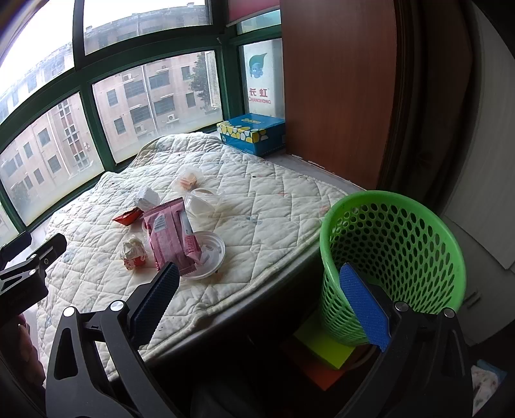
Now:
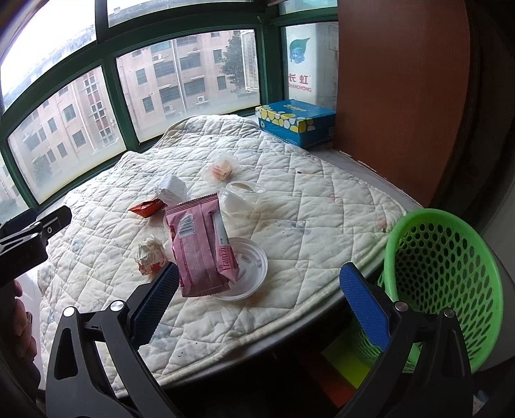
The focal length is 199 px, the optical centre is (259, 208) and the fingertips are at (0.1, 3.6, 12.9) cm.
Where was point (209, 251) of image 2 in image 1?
[178, 240]
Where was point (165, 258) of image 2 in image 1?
[145, 253]
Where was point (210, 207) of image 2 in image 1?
[177, 207]
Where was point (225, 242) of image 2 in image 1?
[189, 232]
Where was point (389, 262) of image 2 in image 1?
[323, 235]
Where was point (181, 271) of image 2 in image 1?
[157, 258]
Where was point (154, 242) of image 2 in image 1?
[136, 240]
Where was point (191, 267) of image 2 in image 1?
[165, 253]
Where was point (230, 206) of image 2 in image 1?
[196, 208]
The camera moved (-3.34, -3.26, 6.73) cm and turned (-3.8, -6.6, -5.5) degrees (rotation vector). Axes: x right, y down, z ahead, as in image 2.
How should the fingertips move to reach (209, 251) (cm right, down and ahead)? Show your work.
Same point in image 1: (178, 240)
Lens distortion: small
With the camera's turn undone = (178, 240) rotated by (3.8, 6.6, 5.5) degrees = (202, 219)
Shift in y = 219 - 251 = -32 px
Pixels from centre = 219 - 208 = 11 px
Depth = (focal length * move down - pixels from centre * move ahead) / shift = (199 * (-3.26) - 11 * 6.73) / (-32) = (-648.74 - 74.03) / (-32) = -722.77 / (-32) = 22.6 cm
Right of the camera ~ -5.9 cm
Down from the camera ~ 5.2 cm
From the fingertips = (right, down, depth) - fingertips = (-5.9, 5.2, 22.6) - (0.1, 3.6, 12.9) = (-6.0, 1.6, 9.7) cm
Between the fingers? no
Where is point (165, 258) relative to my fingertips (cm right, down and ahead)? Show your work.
Same point in image 1: (145, 253)
Lens distortion: large, but it mostly cancels out here
With the camera's turn undone = (145, 253) rotated by (3.8, 6.6, 5.5) degrees = (172, 228)
Shift in y = 228 - 258 = -30 px
Pixels from centre = 228 - 208 = 20 px
Depth = (focal length * move down - pixels from centre * move ahead) / shift = (199 * (-3.26) - 20 * 6.73) / (-30) = (-648.74 - 134.6) / (-30) = -783.34 / (-30) = 26.1 cm
Right of the camera ~ -13.7 cm
Down from the camera ~ 7.4 cm
From the fingertips = (right, down, depth) - fingertips = (-13.7, 7.4, 26.1) - (0.1, 3.6, 12.9) = (-13.8, 3.8, 13.2) cm
Between the fingers? no
